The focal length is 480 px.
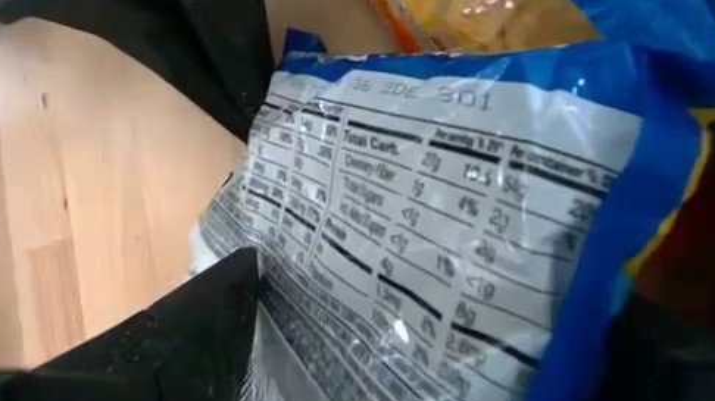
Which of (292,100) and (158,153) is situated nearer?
(292,100)

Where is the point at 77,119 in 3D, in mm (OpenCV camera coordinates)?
(-125, -36, 204)

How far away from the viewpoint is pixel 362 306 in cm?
8.5

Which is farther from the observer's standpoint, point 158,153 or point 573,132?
point 158,153

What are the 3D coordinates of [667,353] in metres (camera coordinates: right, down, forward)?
(0.038, 0.019, 0.061)

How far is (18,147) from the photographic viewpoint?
0.224m

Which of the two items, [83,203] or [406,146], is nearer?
[406,146]

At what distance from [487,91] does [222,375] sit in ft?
0.213

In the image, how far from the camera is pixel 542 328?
2.62 inches

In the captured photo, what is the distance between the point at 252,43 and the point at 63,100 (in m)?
0.130

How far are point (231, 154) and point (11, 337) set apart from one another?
0.526ft

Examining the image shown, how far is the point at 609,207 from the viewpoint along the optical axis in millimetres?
64

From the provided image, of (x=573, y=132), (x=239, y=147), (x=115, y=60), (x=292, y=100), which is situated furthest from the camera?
(x=115, y=60)

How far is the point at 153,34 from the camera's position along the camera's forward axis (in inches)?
5.00

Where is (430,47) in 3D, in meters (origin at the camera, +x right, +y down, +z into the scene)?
(0.017, -0.037, 0.115)

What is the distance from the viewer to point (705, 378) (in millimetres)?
55

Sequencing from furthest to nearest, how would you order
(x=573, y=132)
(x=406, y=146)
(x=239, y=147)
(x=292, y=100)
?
1. (x=239, y=147)
2. (x=292, y=100)
3. (x=406, y=146)
4. (x=573, y=132)

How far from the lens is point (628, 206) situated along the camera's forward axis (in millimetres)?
64

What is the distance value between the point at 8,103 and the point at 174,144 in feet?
0.403

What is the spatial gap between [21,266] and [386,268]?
21.7cm

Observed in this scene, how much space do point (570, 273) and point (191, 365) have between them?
54mm

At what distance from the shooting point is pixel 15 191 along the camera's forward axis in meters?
0.223

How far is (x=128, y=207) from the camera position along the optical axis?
0.187 m
